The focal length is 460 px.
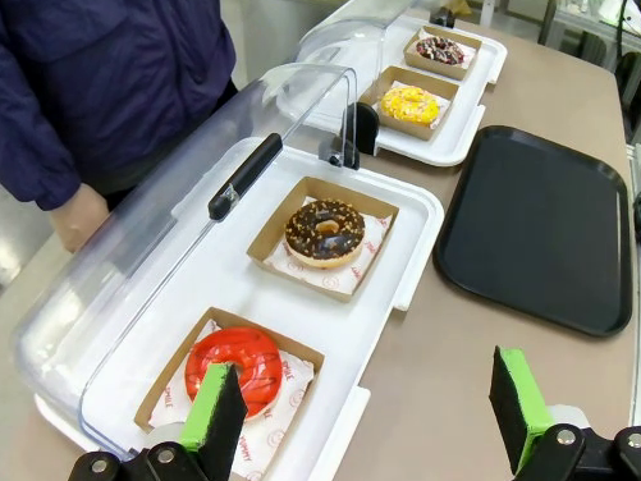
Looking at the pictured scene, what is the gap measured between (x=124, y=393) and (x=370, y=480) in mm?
255

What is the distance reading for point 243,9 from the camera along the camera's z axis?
1.392 m

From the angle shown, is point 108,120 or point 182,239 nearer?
point 182,239

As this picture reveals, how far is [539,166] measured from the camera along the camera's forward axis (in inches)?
25.93

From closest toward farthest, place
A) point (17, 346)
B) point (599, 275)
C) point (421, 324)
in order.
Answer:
point (17, 346), point (421, 324), point (599, 275)

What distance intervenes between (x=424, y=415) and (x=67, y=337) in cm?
32.3

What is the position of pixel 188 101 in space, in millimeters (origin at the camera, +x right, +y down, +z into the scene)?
(-189, -196, 622)

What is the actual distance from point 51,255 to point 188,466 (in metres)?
1.798

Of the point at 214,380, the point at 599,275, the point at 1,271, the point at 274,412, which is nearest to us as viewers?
the point at 214,380

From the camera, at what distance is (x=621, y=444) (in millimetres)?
83

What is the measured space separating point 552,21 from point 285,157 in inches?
55.38

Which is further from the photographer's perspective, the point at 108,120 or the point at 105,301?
the point at 108,120

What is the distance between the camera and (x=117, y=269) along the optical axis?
0.315 meters

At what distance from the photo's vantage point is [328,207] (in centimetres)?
55.5

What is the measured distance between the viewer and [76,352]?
0.278 metres

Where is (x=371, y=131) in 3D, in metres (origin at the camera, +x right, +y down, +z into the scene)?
(0.070, -0.150, 0.623)

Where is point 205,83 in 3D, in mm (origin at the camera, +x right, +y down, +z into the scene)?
(-171, -229, 643)

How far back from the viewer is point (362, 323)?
0.485 meters

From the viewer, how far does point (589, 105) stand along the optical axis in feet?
2.565

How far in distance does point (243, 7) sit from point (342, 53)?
1.003 m

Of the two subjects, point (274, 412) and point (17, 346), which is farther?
point (274, 412)

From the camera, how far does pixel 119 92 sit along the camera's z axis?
0.520 meters

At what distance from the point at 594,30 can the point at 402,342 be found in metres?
1.542
